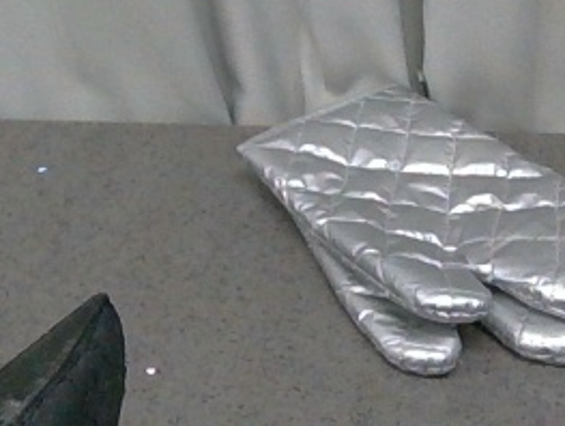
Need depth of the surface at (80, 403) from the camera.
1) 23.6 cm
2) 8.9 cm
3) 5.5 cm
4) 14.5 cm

2) 8.9 cm

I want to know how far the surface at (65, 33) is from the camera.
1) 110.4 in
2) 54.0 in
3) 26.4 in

3) 26.4 in

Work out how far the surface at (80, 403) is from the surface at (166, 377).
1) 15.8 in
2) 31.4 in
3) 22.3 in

1) 15.8 in

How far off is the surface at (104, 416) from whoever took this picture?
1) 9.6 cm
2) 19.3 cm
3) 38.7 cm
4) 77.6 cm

1) 9.6 cm

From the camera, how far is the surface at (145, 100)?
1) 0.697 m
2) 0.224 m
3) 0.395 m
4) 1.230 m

1) 0.697 m

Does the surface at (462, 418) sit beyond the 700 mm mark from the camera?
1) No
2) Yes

1) No

